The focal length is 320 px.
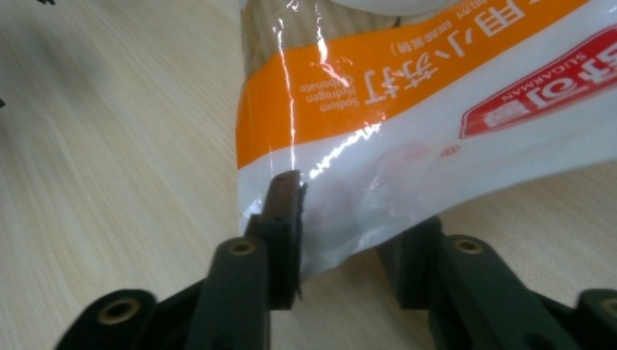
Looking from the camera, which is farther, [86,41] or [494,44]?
[86,41]

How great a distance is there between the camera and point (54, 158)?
0.553 feet

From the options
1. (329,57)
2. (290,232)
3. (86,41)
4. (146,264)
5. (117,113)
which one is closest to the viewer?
(290,232)

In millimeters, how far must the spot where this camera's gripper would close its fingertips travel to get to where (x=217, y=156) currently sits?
60

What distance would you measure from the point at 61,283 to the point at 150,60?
0.120 m

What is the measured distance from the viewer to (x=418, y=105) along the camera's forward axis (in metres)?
0.092

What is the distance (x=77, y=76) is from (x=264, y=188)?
0.543ft

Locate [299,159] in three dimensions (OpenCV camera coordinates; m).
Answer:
(-0.003, -0.004, 0.092)

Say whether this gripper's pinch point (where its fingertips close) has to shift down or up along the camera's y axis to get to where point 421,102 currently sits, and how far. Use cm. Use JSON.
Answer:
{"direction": "up", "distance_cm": 2.8}

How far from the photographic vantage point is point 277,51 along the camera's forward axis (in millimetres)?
120

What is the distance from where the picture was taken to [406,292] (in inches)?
2.93

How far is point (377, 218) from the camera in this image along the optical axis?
0.082m

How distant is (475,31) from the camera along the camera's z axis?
0.114m

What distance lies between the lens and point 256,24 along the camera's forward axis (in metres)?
0.122

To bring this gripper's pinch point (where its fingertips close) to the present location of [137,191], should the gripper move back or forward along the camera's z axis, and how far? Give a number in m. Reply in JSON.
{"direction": "forward", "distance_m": 0.035}

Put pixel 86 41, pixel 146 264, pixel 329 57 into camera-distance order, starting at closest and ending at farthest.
1. pixel 329 57
2. pixel 146 264
3. pixel 86 41

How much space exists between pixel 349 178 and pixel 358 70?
0.044 meters

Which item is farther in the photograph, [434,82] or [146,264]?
[146,264]

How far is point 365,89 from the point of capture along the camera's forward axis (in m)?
0.097

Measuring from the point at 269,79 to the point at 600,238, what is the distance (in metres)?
0.114

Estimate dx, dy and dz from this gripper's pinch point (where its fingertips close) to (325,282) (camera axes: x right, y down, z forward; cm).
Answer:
(-0.3, 3.2, 0.1)

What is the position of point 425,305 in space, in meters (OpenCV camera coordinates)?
(0.028, 0.031, 0.075)

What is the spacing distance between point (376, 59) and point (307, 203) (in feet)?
0.201

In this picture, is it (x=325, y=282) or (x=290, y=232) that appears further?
(x=325, y=282)

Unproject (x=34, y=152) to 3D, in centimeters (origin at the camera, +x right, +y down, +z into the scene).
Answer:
(-15.2, -1.2, 17.4)

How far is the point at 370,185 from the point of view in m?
0.087

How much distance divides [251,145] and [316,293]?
58mm
